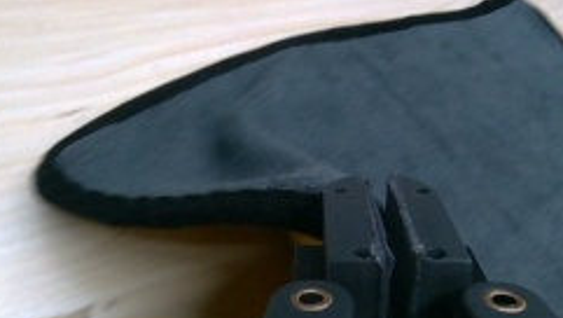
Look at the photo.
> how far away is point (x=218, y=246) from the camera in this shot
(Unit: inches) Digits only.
7.3
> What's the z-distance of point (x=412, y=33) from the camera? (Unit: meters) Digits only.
0.315
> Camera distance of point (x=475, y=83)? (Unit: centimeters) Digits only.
29.7
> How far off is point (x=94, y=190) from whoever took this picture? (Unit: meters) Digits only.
0.183
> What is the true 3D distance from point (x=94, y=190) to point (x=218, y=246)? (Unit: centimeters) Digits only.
4.7
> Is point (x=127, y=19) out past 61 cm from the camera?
No.
